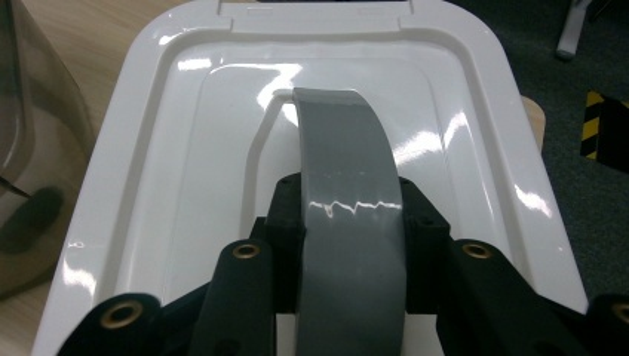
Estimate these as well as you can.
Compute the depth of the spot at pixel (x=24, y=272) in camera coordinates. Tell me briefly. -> The spot at pixel (x=24, y=272) sits about 20.3 centimetres away.
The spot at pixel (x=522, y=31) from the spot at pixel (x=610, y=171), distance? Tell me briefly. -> My estimate is 72.6 centimetres.
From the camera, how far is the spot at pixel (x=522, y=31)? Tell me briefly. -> 143.8 centimetres or so.
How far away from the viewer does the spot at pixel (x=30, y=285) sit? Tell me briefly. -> Roughly 22.4 centimetres from the viewpoint.
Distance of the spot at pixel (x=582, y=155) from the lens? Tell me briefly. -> I'd say 112.2 centimetres.
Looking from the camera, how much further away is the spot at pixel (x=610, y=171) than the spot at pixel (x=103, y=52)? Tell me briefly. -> By about 75.1 centimetres.
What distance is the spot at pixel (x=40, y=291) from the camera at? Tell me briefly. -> It's roughly 22.7 centimetres from the lens.
